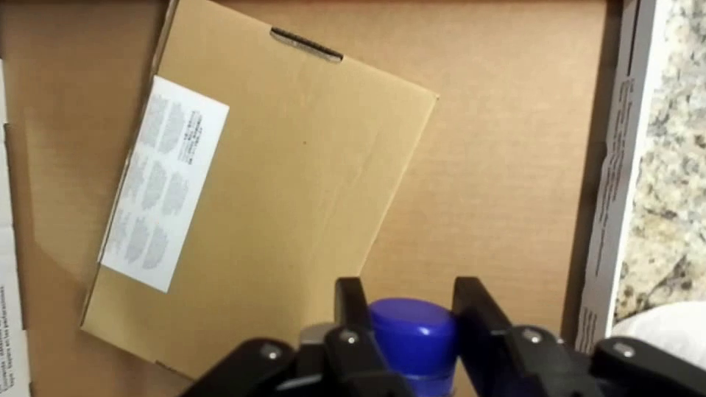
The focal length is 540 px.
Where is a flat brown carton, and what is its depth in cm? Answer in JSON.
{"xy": [283, 169], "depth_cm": 32.3}
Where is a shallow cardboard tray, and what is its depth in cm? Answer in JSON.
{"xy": [503, 169], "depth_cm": 32.6}
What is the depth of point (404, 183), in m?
0.34
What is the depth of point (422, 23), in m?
0.32
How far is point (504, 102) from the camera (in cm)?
31.8
